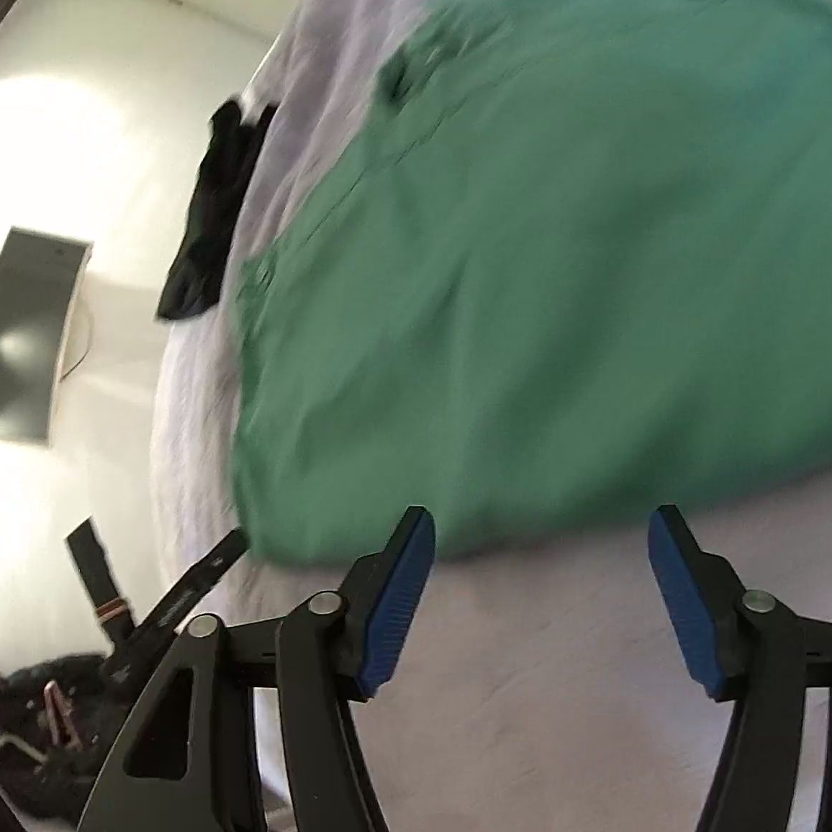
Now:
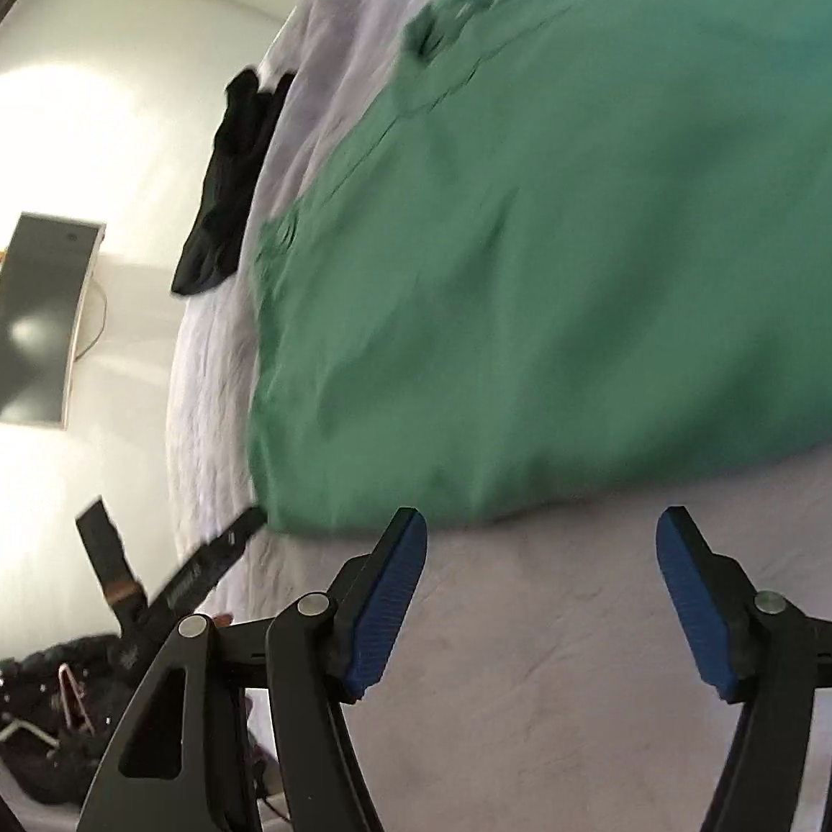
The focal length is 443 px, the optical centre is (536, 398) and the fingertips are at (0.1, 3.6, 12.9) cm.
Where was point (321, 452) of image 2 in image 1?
[299, 486]
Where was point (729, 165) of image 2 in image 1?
[672, 224]
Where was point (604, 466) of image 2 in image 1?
[549, 509]
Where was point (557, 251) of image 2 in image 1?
[507, 311]
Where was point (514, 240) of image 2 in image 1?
[469, 298]
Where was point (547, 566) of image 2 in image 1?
[504, 599]
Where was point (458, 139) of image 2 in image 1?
[423, 193]
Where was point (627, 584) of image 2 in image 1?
[577, 615]
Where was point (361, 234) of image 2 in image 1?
[334, 280]
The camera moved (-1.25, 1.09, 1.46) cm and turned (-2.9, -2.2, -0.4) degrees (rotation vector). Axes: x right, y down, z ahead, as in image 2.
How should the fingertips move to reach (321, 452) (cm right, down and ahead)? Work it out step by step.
Match in image 1: (299, 486)
Lens distortion: too large to triangulate
Depth by eye ≈ 26.4 cm
Right of the camera ≈ -14.1 cm
Down from the camera ≈ 3.6 cm
From the fingertips = (right, down, depth) - fingertips = (-14.1, 3.6, 26.4) - (0.1, 3.6, 12.9) = (-14.2, 0.0, 13.5) cm
If I closed now, would that point be between the fingertips? no
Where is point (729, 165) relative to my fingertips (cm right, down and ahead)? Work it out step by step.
Match in image 1: (672, 224)
Lens distortion: too large to triangulate
Depth by eye ≈ 12.9 cm
Right of the camera ≈ 6.8 cm
Down from the camera ≈ -8.2 cm
From the fingertips = (right, down, depth) - fingertips = (6.8, -8.2, 12.9) - (0.1, 3.6, 12.9) = (6.7, -11.8, 0.0) cm
If I closed now, would that point be between the fingertips? no
